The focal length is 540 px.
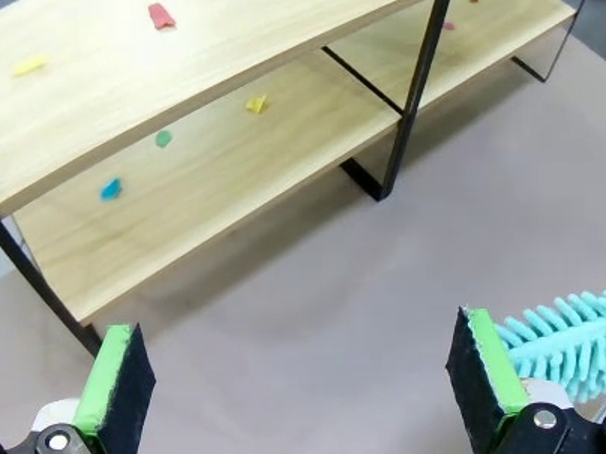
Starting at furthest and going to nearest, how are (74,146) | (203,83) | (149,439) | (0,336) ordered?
(0,336) → (149,439) → (203,83) → (74,146)

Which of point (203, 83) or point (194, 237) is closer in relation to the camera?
point (203, 83)

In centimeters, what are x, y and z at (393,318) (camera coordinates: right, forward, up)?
(10.7, 63.4, -10.9)

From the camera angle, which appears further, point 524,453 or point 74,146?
point 74,146

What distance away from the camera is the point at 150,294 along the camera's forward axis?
63.1 cm

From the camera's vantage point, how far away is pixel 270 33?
0.37 meters

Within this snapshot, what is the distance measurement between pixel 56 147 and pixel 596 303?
1.286 ft

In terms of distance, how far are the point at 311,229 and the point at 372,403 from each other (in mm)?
231

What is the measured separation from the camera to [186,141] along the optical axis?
54.6 cm

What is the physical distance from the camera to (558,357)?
36.4 centimetres

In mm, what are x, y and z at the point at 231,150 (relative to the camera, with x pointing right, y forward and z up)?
(-72, 543, 77)

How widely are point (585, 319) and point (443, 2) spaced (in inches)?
11.51

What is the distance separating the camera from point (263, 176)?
529 mm

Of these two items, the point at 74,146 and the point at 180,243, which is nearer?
the point at 74,146

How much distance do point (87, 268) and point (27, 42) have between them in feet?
0.68

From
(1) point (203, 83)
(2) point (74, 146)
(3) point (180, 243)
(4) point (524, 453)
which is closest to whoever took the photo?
(4) point (524, 453)

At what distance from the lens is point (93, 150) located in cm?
31.2

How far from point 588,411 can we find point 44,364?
25.60 inches

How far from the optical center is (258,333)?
0.62 meters

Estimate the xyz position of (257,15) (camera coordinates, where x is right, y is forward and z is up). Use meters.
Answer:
(-0.034, 0.381, 0.156)

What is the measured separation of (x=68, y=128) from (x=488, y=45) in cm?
55.1

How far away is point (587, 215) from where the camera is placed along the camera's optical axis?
72.6cm

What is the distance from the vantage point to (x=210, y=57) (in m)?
0.35
